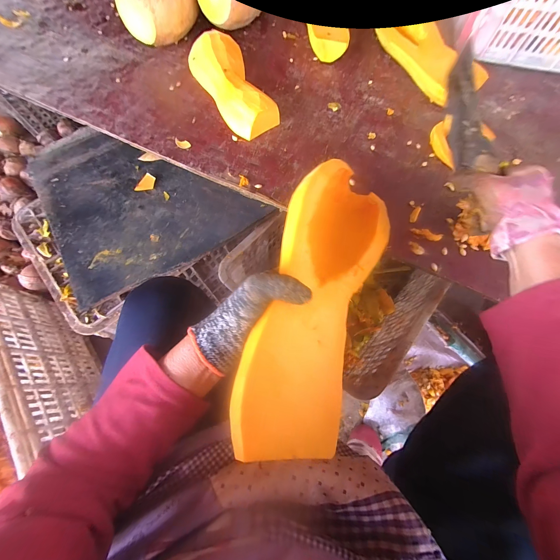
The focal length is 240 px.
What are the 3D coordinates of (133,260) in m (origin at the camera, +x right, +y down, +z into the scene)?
(-0.270, -0.036, 0.452)

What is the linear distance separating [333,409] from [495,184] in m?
0.300

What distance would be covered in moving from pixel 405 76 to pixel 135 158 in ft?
2.114

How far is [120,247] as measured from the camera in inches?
18.20

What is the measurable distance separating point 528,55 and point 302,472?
0.963m

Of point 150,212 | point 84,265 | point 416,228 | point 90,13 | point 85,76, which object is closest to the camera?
point 416,228

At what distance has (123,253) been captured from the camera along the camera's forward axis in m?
0.458

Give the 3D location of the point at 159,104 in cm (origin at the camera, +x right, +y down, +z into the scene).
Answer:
(-26.3, -38.3, 53.3)

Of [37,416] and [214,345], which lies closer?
[214,345]

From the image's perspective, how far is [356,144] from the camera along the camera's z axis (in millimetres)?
485

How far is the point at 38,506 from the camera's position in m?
0.180

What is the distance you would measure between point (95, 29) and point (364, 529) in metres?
1.144

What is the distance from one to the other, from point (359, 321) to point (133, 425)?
56.9cm

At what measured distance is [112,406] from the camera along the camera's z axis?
0.727 feet

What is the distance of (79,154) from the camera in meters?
0.536

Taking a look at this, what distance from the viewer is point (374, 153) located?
47.6 centimetres

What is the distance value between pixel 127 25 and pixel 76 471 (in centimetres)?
81.1

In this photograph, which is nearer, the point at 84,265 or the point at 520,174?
the point at 520,174

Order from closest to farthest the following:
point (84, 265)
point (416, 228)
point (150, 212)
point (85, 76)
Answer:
1. point (416, 228)
2. point (84, 265)
3. point (150, 212)
4. point (85, 76)

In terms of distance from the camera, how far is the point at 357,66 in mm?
590

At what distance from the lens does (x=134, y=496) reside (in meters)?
0.230

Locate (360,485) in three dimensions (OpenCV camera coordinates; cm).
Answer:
(7.7, 19.6, 23.3)

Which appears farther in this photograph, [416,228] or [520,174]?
[416,228]
